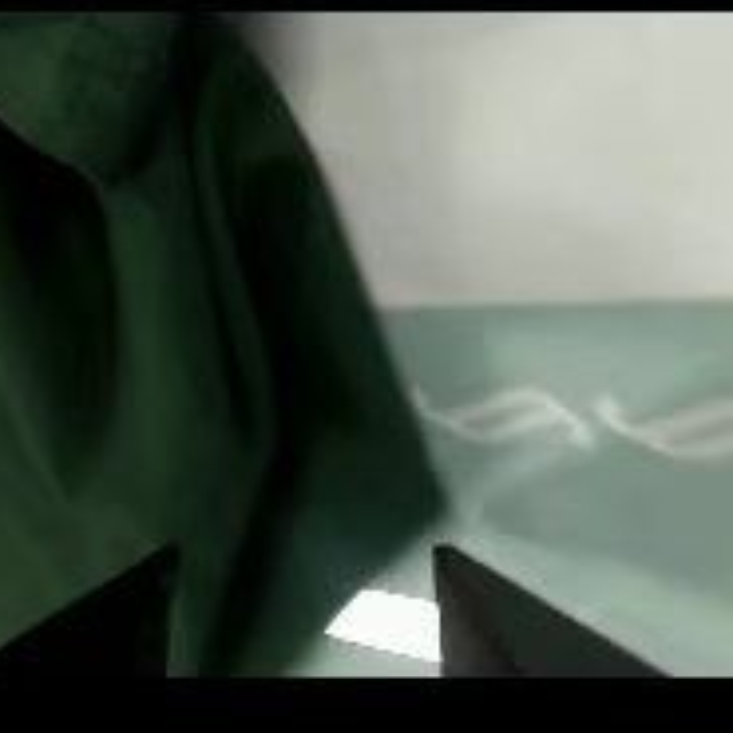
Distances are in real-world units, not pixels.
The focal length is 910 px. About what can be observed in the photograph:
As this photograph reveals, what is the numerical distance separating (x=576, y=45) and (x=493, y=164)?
2.1cm

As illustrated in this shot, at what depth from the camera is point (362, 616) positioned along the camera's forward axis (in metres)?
0.201

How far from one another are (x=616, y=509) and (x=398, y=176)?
2.64 inches

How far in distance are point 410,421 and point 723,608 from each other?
0.203 ft

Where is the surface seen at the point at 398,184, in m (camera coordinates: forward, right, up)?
(0.157, 0.005, 0.031)

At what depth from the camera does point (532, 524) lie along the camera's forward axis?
16.7 cm

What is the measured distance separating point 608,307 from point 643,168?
0.070 feet

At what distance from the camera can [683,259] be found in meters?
0.135

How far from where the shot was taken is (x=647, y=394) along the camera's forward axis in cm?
14.5

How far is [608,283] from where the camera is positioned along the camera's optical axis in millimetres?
142

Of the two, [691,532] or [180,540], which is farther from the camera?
[180,540]

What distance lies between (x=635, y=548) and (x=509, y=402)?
32mm

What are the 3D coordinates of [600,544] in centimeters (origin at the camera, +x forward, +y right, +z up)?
(15.9, 4.0, -3.1)

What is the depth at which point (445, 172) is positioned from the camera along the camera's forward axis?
15.1 cm

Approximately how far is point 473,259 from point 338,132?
34 mm

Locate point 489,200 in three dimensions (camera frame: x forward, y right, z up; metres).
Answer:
(0.147, 0.019, 0.026)

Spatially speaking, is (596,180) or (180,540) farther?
(180,540)

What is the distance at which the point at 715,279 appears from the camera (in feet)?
0.439

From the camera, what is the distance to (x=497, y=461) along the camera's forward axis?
16.7 cm

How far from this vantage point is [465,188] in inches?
5.87

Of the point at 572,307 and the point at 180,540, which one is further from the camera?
the point at 180,540
